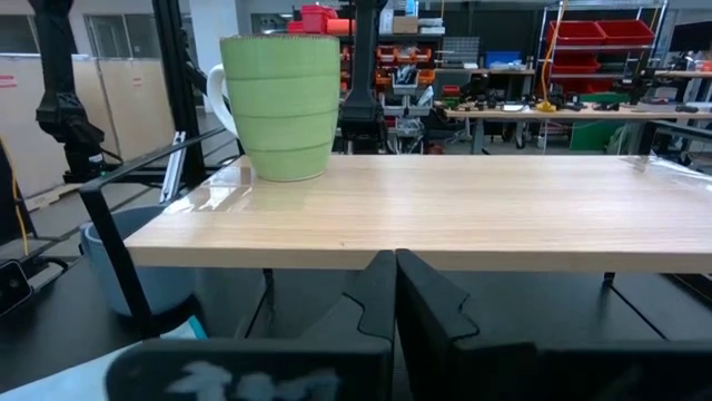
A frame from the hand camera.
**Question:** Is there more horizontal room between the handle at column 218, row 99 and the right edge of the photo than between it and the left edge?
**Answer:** yes

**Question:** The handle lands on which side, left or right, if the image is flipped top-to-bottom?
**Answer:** left

